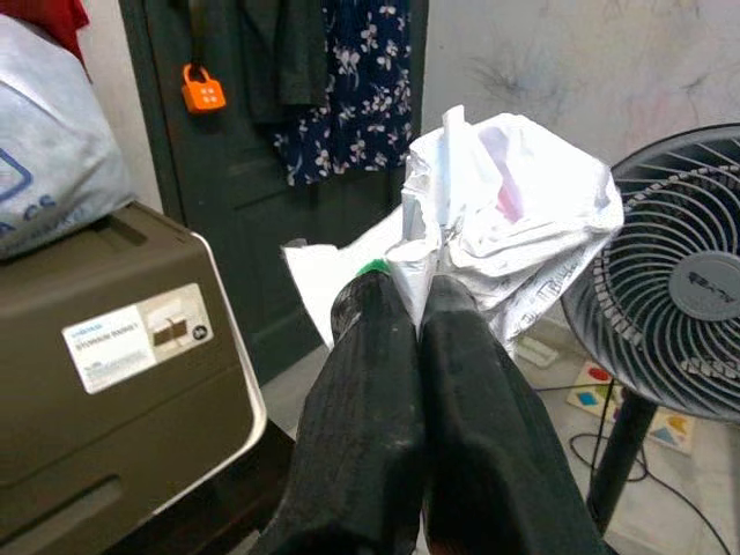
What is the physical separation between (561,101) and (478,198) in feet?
3.949

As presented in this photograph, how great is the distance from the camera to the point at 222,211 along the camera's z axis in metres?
0.959

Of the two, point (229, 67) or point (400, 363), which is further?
point (229, 67)

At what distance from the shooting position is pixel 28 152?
37.7 centimetres

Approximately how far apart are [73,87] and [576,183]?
0.478 m

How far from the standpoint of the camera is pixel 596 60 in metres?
1.070

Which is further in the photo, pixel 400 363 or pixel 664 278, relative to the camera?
pixel 664 278

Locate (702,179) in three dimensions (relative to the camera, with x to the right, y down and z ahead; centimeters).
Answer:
(28.2, -8.1, 39.6)

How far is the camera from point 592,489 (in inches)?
26.66

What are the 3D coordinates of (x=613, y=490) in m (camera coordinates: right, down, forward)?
(0.340, 0.301, 0.652)

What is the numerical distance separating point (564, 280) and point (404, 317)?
0.058 metres

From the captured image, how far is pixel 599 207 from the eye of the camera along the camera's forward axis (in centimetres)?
10.9

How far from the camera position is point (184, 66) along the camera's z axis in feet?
2.648

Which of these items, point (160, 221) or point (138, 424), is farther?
point (160, 221)

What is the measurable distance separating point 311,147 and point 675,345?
2.582 ft

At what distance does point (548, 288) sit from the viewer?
115mm

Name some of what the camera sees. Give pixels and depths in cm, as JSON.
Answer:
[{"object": "crumpled wrapper", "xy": [509, 237], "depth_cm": 10.5}]

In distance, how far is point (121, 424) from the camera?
347 mm
